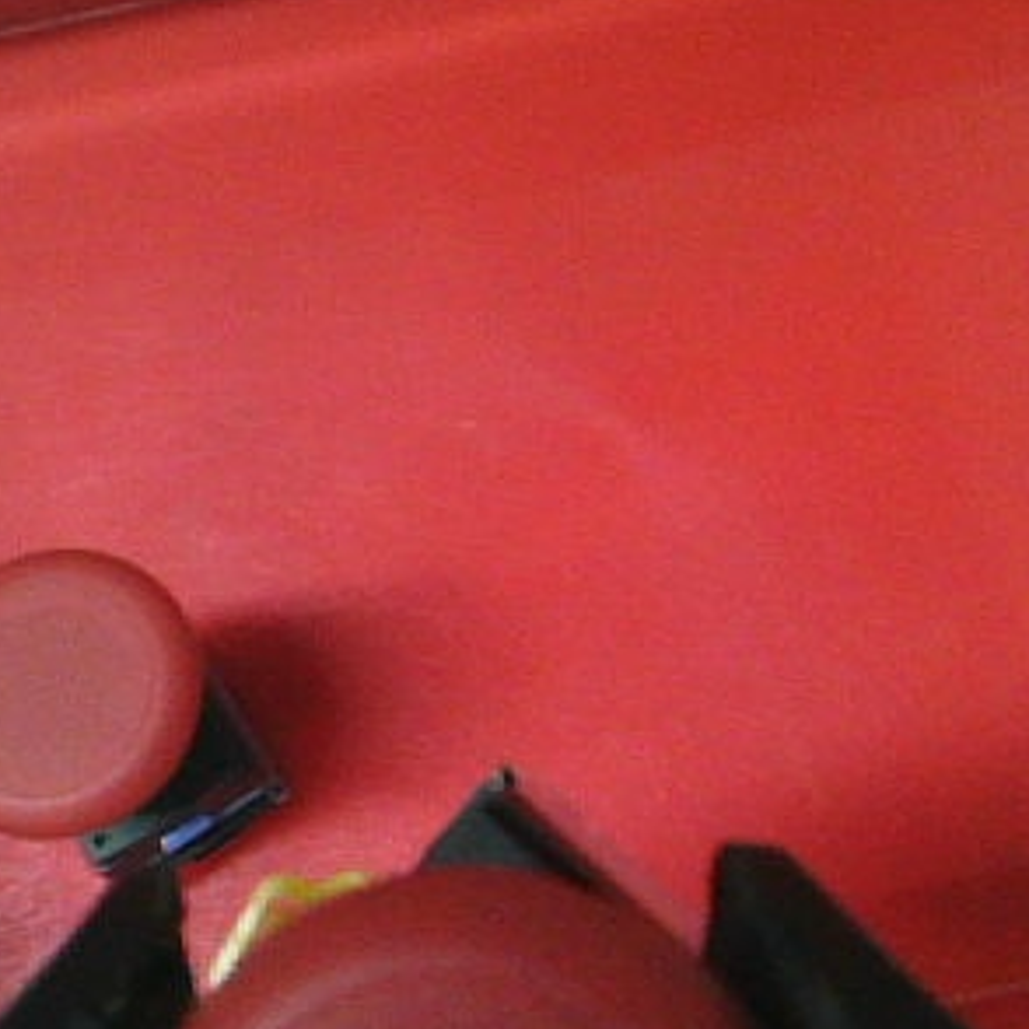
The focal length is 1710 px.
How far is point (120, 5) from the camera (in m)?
0.323
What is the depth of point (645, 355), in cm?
30.5
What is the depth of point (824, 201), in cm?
31.1
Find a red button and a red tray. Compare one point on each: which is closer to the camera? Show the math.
Red button: at (64, 701), depth ≈ 21.9 cm
Red tray: at (817, 285), depth ≈ 30.7 cm
Compare the depths: 21.9 < 30.7
Answer: red button
